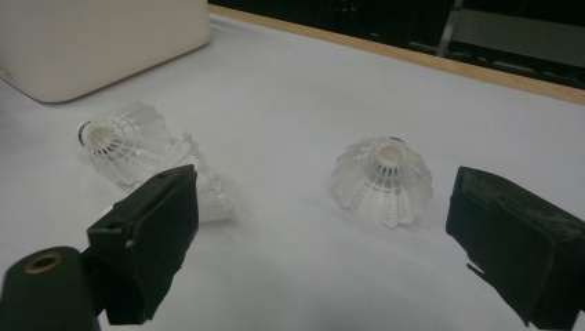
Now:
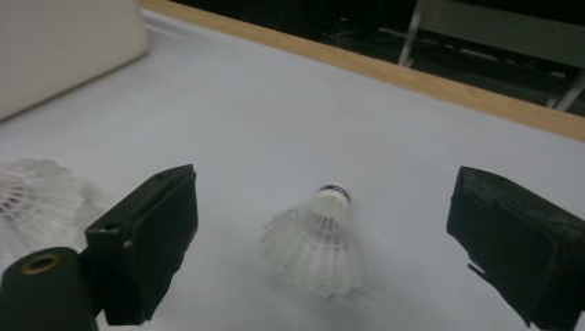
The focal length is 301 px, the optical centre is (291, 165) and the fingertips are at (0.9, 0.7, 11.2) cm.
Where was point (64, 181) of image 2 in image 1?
[156, 128]
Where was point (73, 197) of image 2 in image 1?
[163, 144]
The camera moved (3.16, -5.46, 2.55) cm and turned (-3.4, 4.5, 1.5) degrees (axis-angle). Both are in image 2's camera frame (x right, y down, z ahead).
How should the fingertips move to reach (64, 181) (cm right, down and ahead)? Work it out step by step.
Same point in image 1: (156, 128)
Lens distortion: small
Corrected for the turn = (156, 128) rotated by (3.4, -4.5, -1.5) degrees = (124, 112)
Shift in y = 112 - 181 = -69 px
Pixels from centre = 112 - 165 = -53 px
Depth = (focal length * move down - pixels from centre * move ahead) / shift = (301 * (-5.46) - (-53) * 2.55) / (-69) = (-1643.46 - (-135.15)) / (-69) = -1508.31 / (-69) = 21.9 cm
Right of the camera: about -16.8 cm
Down from the camera: about 1.2 cm
From the fingertips = (right, down, depth) - fingertips = (-16.8, 1.2, 21.9) - (0.9, 0.7, 11.2) = (-17.7, 0.5, 10.7) cm
Would closing now pinch that exact spot? no
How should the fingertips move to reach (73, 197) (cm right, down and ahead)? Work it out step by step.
Same point in image 1: (163, 144)
Lens distortion: small
Corrected for the turn = (163, 144) rotated by (3.4, -4.5, -1.5) degrees = (132, 129)
Shift in y = 129 - 197 = -68 px
Pixels from centre = 129 - 165 = -36 px
Depth = (focal length * move down - pixels from centre * move ahead) / shift = (301 * (-5.46) - (-36) * 2.55) / (-68) = (-1643.46 - (-91.8)) / (-68) = -1551.66 / (-68) = 22.8 cm
Right of the camera: about -16.7 cm
Down from the camera: about 2.5 cm
From the fingertips = (right, down, depth) - fingertips = (-16.7, 2.5, 22.8) - (0.9, 0.7, 11.2) = (-17.6, 1.8, 11.6) cm
Would closing now pinch that exact spot? no
